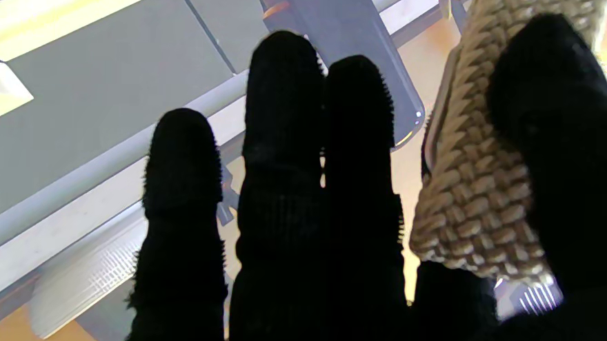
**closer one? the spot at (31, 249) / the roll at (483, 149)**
The roll at (483, 149).

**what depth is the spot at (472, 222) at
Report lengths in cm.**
8.5 centimeters.

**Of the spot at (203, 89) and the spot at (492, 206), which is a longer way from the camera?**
The spot at (203, 89).

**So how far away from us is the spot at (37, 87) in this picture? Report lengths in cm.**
29.3 centimeters.

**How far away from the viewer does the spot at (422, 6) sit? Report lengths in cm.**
41.4 centimeters.

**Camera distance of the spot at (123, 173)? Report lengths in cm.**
31.4 centimeters.

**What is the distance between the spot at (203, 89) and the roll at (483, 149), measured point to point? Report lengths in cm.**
28.8 centimeters.

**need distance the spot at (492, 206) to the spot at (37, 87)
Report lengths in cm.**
32.4 centimeters.

